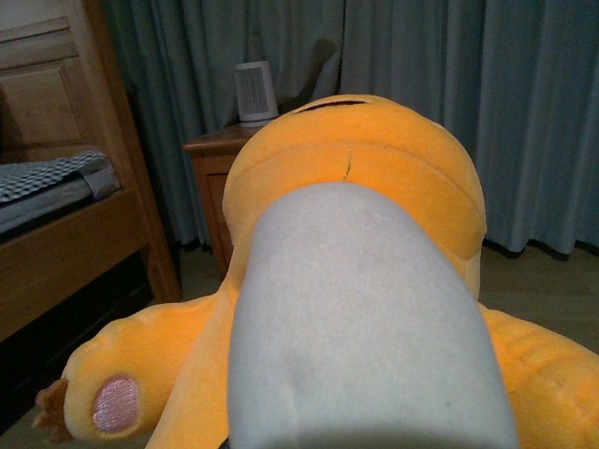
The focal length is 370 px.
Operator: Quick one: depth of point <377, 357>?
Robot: 7.0 cm.
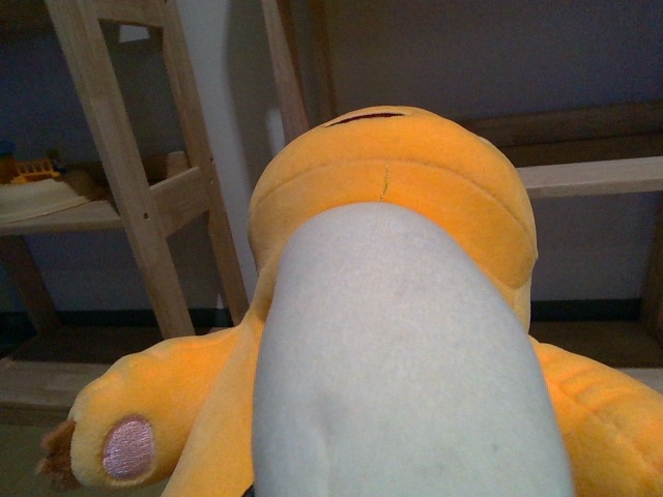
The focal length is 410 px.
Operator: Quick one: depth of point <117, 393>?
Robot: 11.1 cm.
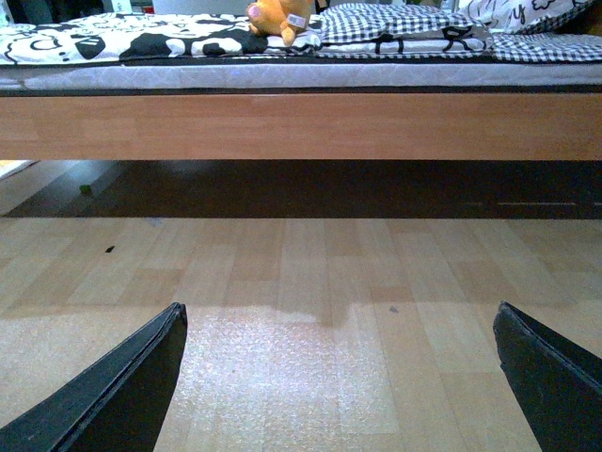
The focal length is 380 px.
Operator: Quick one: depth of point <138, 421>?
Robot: 7.8 cm.
